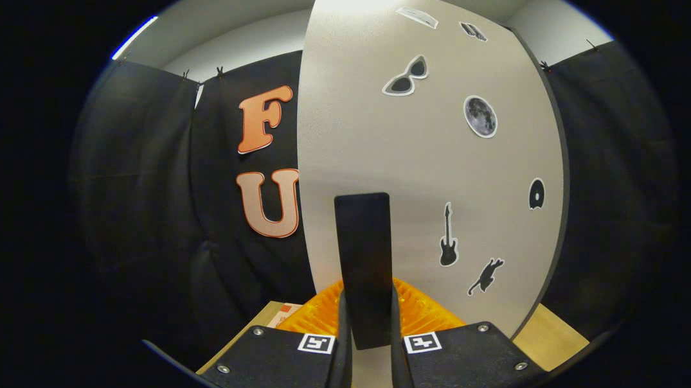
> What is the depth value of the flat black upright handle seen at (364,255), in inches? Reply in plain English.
The flat black upright handle seen at (364,255) lies at roughly 5.1 inches from the camera.
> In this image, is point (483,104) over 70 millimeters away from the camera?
Yes.
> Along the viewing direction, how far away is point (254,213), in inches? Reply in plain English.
From the viewpoint of this photo, point (254,213) is 32.2 inches away.
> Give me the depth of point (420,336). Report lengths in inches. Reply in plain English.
Along the camera's viewing axis, point (420,336) is 2.6 inches out.
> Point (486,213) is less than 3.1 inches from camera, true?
No.
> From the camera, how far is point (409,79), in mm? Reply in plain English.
In this image, the depth of point (409,79) is roughly 153 millimeters.
